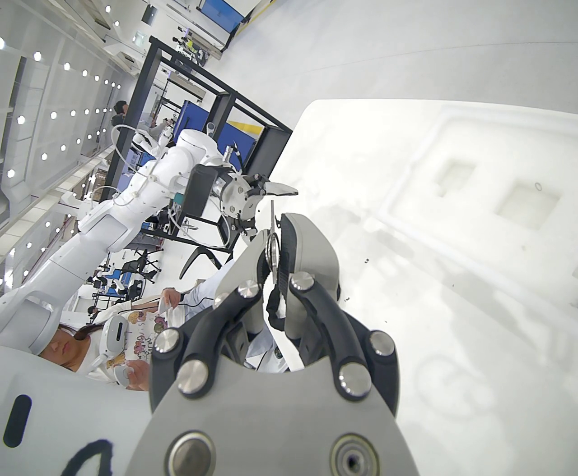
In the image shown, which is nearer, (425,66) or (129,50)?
(425,66)

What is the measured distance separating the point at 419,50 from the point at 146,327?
188.5 cm

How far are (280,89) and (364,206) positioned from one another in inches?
89.70

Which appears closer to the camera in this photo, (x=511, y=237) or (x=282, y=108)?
(x=511, y=237)

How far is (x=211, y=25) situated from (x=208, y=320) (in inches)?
238.06

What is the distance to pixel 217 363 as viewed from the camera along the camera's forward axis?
0.063m

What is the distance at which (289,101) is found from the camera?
78.37 inches

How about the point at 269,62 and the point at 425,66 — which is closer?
the point at 425,66

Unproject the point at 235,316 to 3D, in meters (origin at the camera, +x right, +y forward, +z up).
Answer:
(-0.017, 0.076, -0.031)

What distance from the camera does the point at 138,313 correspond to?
0.878m

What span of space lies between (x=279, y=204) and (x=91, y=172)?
19.708 feet

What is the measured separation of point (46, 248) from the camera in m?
4.125

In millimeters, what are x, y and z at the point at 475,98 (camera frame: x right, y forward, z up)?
(807, 809, 547)

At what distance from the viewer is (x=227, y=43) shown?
4.490 metres

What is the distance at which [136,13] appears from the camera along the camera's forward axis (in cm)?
400.3

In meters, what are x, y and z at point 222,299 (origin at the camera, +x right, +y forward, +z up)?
(-0.023, 0.083, -0.027)

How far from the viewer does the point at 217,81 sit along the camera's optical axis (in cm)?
88.6

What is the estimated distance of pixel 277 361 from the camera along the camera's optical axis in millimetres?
829

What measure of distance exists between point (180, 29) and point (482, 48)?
18.671 ft

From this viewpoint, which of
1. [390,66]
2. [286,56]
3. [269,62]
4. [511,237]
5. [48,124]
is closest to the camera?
[511,237]

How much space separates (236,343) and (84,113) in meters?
6.723

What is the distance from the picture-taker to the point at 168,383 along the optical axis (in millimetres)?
61

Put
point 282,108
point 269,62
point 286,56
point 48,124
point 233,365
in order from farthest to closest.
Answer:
point 48,124
point 269,62
point 286,56
point 282,108
point 233,365
